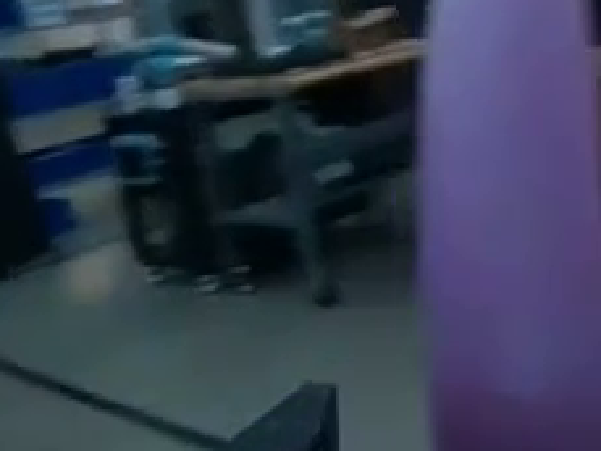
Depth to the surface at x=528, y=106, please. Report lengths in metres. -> 0.088 m
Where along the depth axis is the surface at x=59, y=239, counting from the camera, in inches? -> 211.2 in
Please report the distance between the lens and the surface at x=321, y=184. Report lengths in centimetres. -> 426.0 cm
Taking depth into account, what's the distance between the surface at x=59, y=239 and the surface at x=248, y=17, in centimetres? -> 184.3 cm
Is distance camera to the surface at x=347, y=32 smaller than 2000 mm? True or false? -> false
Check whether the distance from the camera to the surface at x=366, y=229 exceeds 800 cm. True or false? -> false
